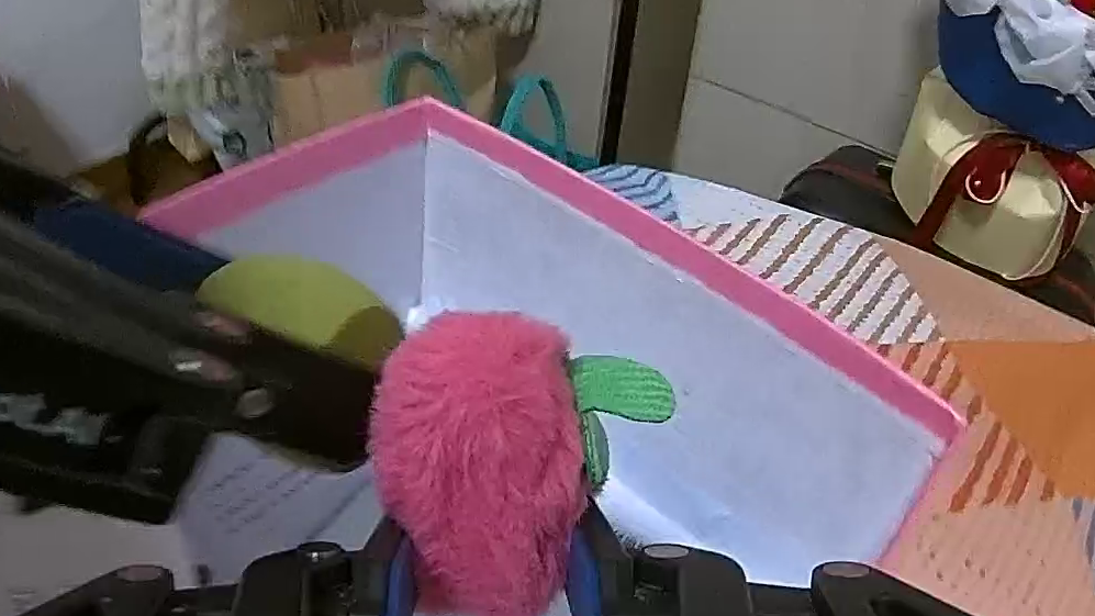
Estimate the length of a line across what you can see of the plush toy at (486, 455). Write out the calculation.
Actual span ≈ 3.6 cm
Edge pixels: (379, 386), (580, 515)
Span in pixels = √((580 − 379)² + (515 − 386)²) = 239 px
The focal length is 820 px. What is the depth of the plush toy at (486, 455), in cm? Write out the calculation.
Depth = focal length × actual span / span in pixels = 820 × 3.6 / 239 = 12.4 cm
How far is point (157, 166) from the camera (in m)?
1.564
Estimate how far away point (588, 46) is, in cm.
117.4
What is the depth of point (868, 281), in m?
0.415
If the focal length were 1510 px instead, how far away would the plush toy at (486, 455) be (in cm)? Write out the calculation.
Depth = focal length × actual span / span in pixels = 1510 × 3.6 / 239 = 22.7 cm
